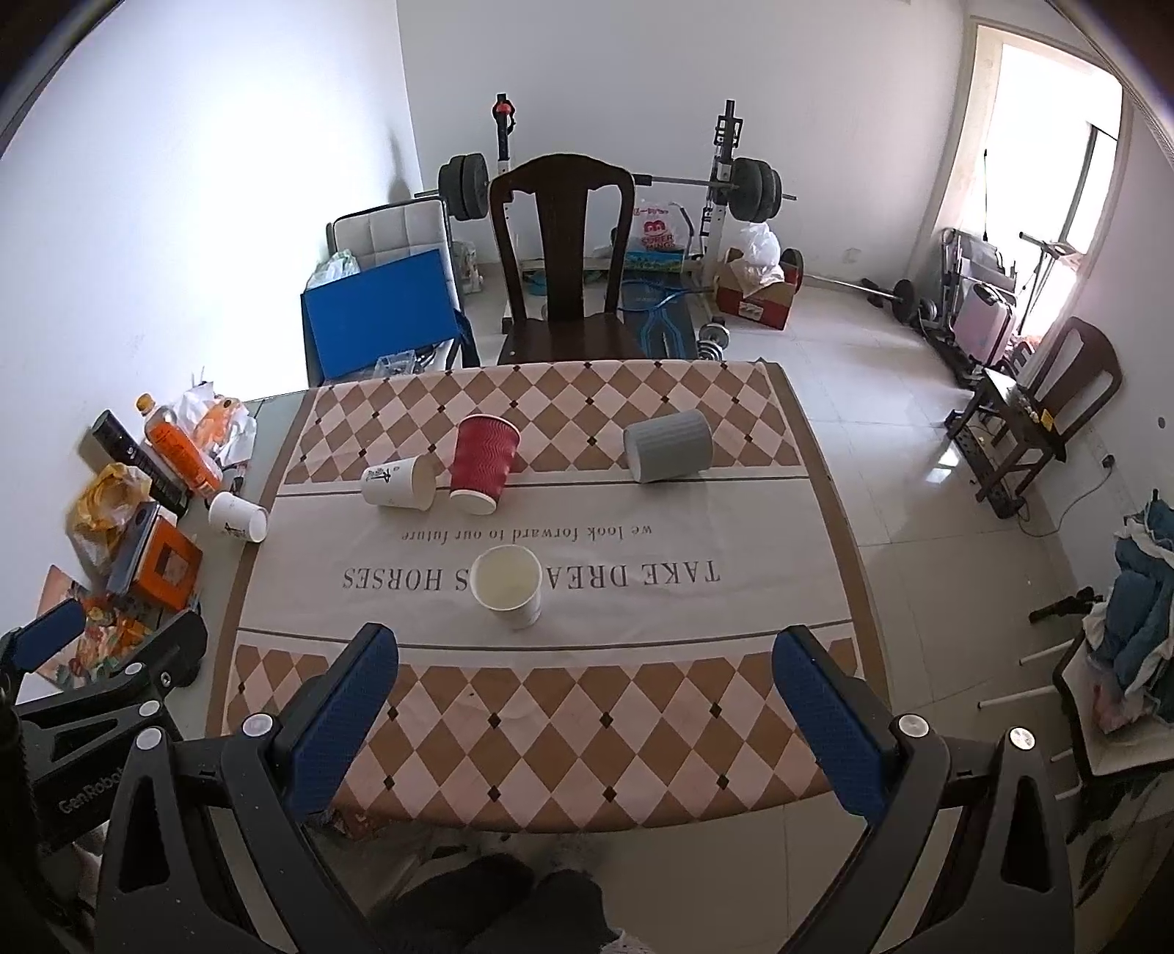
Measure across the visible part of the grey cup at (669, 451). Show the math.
Actual span: about 8.2 cm
Edges: (662, 416), (675, 477)
Span in the image = sqrt((675 - 662)^2 + (477 - 416)^2) = 62 px
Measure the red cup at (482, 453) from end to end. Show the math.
Actual span: about 12.8 cm
Edges: (465, 510), (494, 416)
Span in the image = sqrt((494 - 465)^2 + (510 - 416)^2) = 98 px
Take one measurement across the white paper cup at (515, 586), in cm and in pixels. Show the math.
Actual span: about 7.5 cm
Edges: (469, 585), (541, 588)
Span in the image = sqrt((541 - 469)^2 + (588 - 585)^2) = 72 px
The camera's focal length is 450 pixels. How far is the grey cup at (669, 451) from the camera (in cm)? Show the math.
Depth = focal length * actual span / span in the image = 450 * 8.2 / 62 = 59.5 cm
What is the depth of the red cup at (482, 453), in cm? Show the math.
Depth = focal length * actual span / span in the image = 450 * 12.8 / 98 = 58.8 cm
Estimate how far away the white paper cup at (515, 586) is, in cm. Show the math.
Depth = focal length * actual span / span in the image = 450 * 7.5 / 72 = 46.9 cm
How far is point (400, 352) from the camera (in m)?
1.227
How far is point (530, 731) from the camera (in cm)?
44.0
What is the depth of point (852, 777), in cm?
6.6
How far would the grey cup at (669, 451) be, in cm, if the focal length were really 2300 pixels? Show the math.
Depth = focal length * actual span / span in the image = 2300 * 8.2 / 62 = 304.2 cm
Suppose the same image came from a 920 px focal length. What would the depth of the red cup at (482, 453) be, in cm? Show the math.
Depth = focal length * actual span / span in the image = 920 * 12.8 / 98 = 120.2 cm
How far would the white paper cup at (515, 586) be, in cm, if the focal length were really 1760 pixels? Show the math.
Depth = focal length * actual span / span in the image = 1760 * 7.5 / 72 = 183.3 cm
